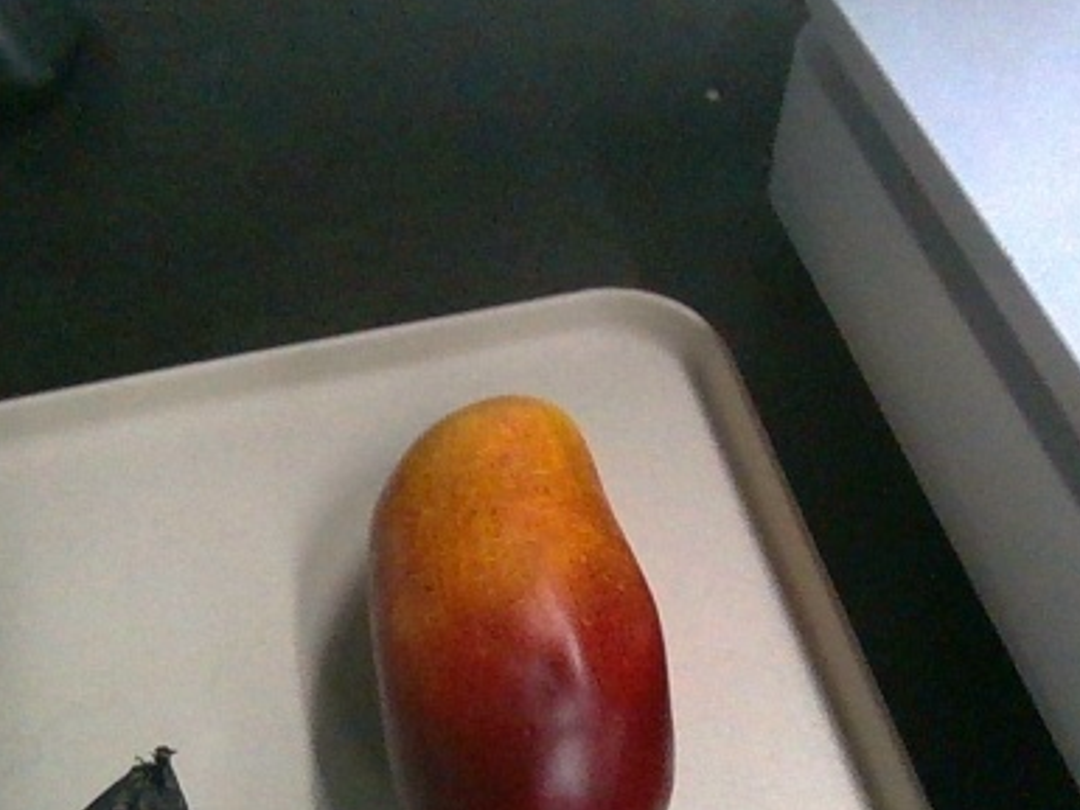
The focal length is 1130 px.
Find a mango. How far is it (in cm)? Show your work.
Pixel: (517, 629)
Endpoints: (380, 685), (663, 645)
Size in the image = √((663 − 380)² + (685 − 645)²) = 286 px
Actual size ≈ 5.6 cm
Distance = focal length × actual size ÷ size in the image = 1130 × 5.6 ÷ 286 = 22.1 cm
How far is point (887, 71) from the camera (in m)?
0.253
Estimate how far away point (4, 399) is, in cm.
33.2
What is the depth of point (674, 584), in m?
0.283
